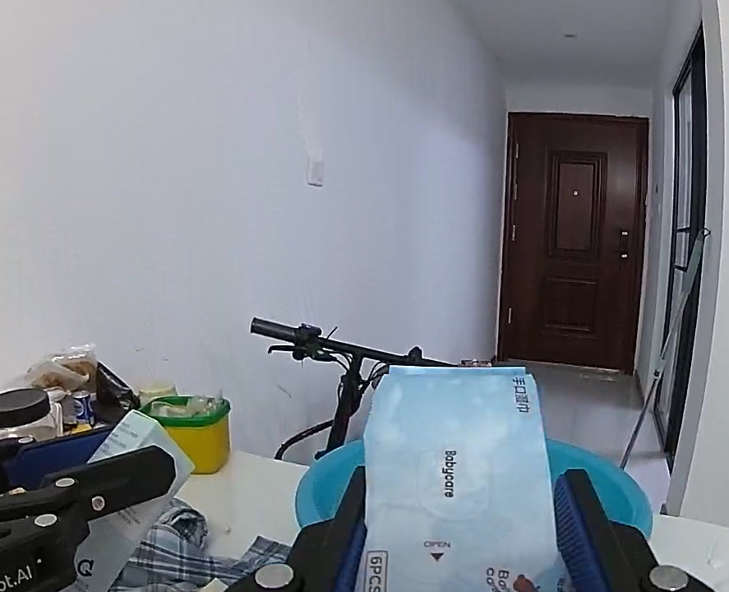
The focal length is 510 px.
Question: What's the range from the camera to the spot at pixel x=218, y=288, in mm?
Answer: 1240 millimetres

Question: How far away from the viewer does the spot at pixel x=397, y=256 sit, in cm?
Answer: 224.9 centimetres

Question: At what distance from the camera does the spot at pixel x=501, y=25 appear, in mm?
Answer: 2826 millimetres

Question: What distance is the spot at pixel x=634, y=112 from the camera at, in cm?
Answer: 358.4 centimetres

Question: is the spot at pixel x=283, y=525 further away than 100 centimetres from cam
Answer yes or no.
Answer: No

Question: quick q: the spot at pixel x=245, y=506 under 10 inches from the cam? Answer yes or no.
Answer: No

